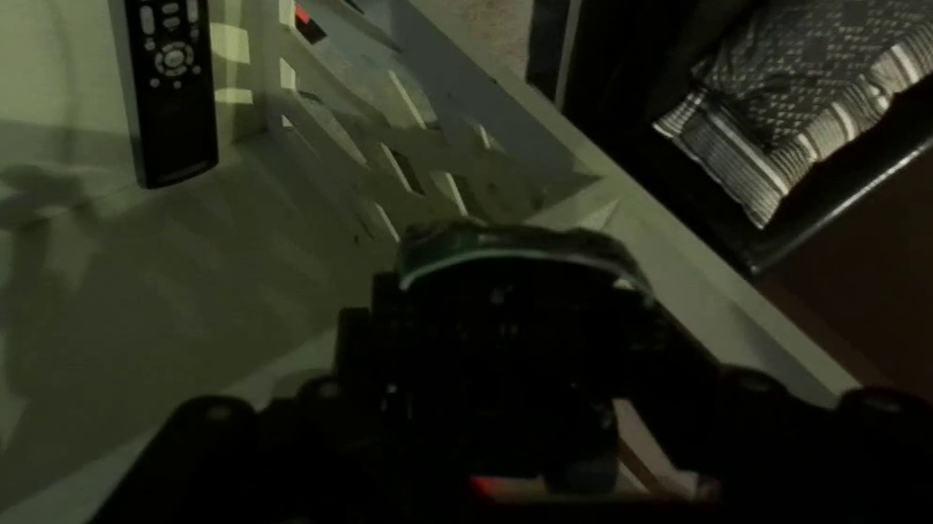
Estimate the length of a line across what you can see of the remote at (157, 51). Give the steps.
True size ≈ 5.7 cm
Edge pixels: (128, 54), (210, 48)
Apparent size = √((210 - 128)² + (54 - 48)²) = 82 px
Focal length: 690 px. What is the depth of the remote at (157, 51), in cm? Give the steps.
Depth = focal length × true size / apparent size = 690 × 5.7 / 82 = 48.0 cm
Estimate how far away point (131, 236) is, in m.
0.548
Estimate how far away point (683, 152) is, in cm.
143.1
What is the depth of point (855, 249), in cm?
189.3
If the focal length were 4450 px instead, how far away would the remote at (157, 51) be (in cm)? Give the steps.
Depth = focal length × true size / apparent size = 4450 × 5.7 / 82 = 309.3 cm
